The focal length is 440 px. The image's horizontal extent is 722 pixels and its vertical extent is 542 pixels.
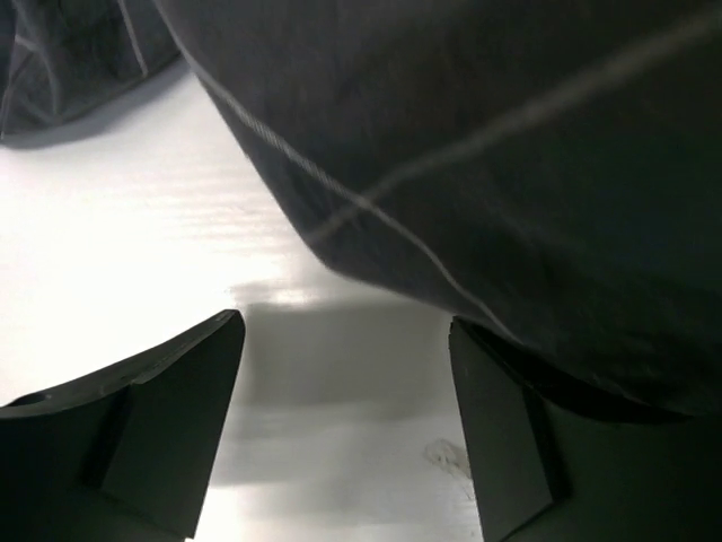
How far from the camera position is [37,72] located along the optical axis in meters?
0.14

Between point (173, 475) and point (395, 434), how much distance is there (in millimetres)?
81

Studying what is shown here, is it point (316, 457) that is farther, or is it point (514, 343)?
point (316, 457)

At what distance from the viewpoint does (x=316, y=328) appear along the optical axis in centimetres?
15.8

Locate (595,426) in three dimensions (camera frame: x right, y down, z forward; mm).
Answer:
(31, 20, 59)

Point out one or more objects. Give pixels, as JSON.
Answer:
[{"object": "pillowcase", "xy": [474, 147]}]

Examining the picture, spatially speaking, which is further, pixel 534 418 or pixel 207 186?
pixel 207 186

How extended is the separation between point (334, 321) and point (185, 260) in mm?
58

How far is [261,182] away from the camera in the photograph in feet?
0.53

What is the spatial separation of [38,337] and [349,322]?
0.11 metres

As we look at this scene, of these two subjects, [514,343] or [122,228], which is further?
[122,228]

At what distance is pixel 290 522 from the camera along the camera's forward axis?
158mm

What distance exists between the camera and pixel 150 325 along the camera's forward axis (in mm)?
157

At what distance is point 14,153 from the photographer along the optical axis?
6.24 inches

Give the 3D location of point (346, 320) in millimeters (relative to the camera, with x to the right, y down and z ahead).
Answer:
(-5, 16, 159)

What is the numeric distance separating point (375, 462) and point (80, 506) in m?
0.10

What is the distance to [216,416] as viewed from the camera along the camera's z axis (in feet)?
0.41

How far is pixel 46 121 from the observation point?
14.9 centimetres
